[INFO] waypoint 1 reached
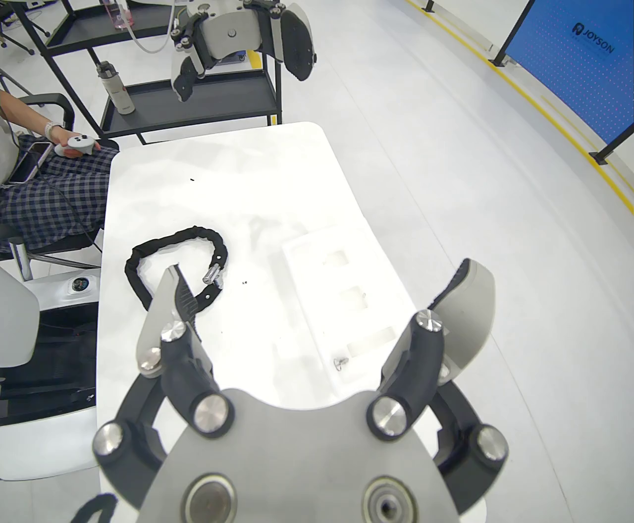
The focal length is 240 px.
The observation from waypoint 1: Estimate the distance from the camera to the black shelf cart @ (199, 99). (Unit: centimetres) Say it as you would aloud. Ninety-six centimetres.
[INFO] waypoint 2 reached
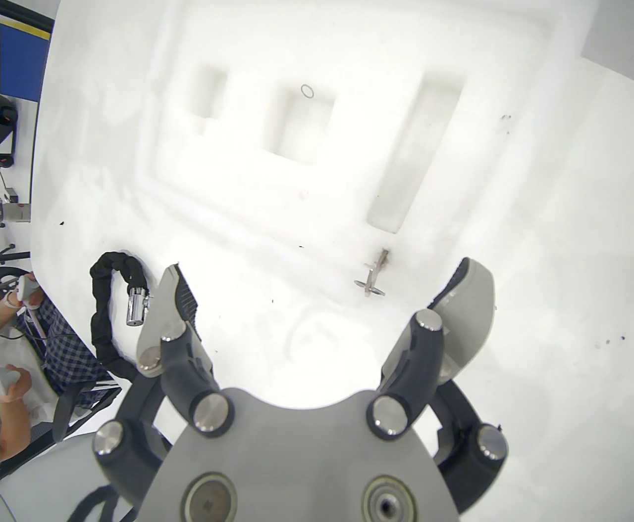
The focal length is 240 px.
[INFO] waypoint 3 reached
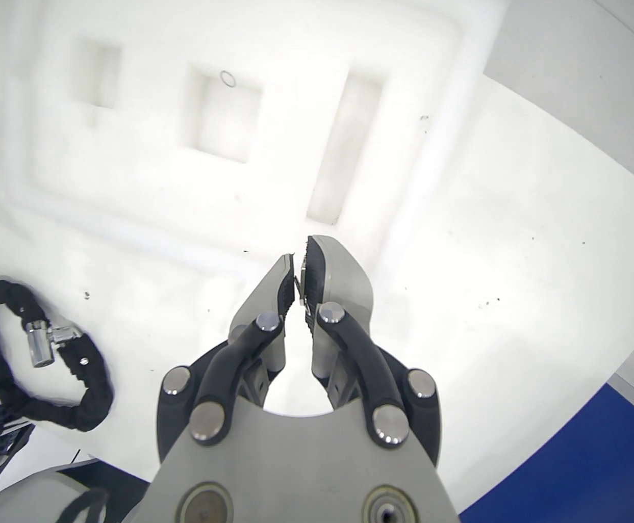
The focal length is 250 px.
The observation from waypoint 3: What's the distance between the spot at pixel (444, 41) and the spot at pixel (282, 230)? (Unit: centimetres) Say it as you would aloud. Fifteen centimetres.
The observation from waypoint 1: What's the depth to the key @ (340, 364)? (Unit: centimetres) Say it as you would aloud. Forty-one centimetres.
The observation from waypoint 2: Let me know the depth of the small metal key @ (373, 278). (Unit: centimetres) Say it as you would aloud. Sixteen centimetres.
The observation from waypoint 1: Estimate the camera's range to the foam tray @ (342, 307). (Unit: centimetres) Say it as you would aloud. Forty-six centimetres.
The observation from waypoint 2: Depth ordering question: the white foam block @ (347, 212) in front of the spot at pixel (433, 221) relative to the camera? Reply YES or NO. NO.
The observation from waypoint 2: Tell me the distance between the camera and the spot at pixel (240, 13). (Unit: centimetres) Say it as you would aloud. Seventeen centimetres.
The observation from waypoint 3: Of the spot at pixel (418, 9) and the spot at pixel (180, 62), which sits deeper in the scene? The spot at pixel (180, 62).
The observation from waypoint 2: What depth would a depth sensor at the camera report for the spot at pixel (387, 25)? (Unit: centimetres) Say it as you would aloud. Thirteen centimetres.
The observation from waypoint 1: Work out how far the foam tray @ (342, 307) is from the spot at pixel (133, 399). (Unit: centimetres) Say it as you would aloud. Forty centimetres.
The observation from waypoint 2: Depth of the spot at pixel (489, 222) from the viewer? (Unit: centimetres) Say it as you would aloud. Thirteen centimetres.
